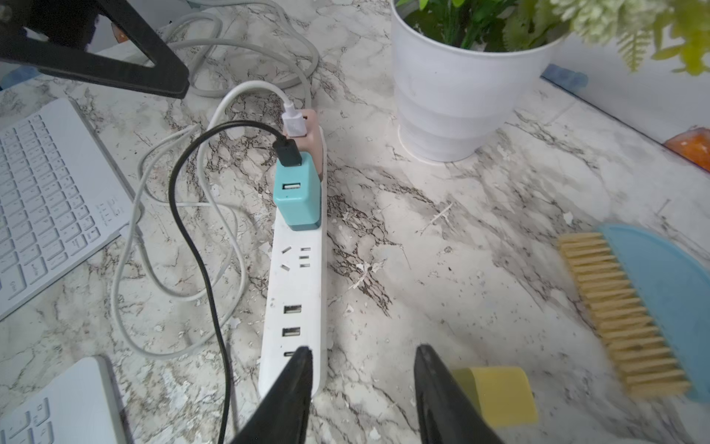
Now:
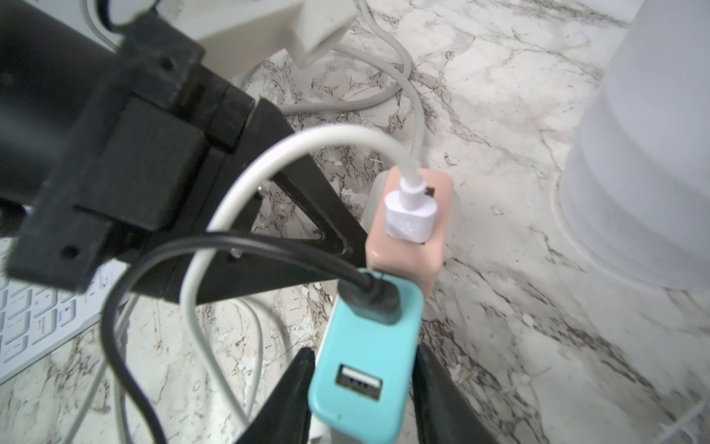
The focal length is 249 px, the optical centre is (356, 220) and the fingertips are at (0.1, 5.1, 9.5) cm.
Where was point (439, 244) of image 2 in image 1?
[312, 134]
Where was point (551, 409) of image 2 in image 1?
[389, 220]
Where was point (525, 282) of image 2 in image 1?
[381, 171]
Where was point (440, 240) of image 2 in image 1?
[313, 133]
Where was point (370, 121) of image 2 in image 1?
[292, 95]
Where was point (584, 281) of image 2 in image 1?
[409, 166]
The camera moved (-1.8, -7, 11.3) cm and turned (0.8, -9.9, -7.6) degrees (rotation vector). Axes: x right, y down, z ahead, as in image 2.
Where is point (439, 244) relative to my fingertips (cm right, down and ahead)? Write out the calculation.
Same point in image 1: (312, 134)
Lens distortion: small, but non-square pixels can throw off triangulation
Depth by eye: about 8.1 cm
Right of the camera = (x - centre x) * depth / focal length = (439 - 356) * 8.1 / 249 = 2.7 cm
Down from the camera = (y - centre y) * depth / focal length = (244 - 220) * 8.1 / 249 = 0.8 cm
Offset = (right, down, depth) - fingertips = (2.7, 0.8, 8.1) - (0.1, 5.1, 9.5) = (2.6, -4.3, -1.4) cm
Between the fingers? no
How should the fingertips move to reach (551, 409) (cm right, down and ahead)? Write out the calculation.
Same point in image 1: (389, 220)
Lens distortion: small
Corrected for the turn = (389, 220) rotated by (-0.8, 9.9, 7.6) degrees = (434, 231)
Parallax in y = 231 - 409 = -178 px
Pixels from centre = 231 - 220 = 11 px
Depth = (focal length * move down - pixels from centre * move ahead) / parallax = (249 * (-7) - 11 * 11.3) / (-178) = (-1743 - 124.3) / (-178) = -1867.3 / (-178) = 10.5 cm
Right of the camera: about 8.3 cm
Down from the camera: about 7.5 cm
Offset = (right, down, depth) - fingertips = (8.3, 7.5, 10.5) - (0.1, 5.1, 9.5) = (8.2, 2.4, 1.0) cm
Between the fingers? no
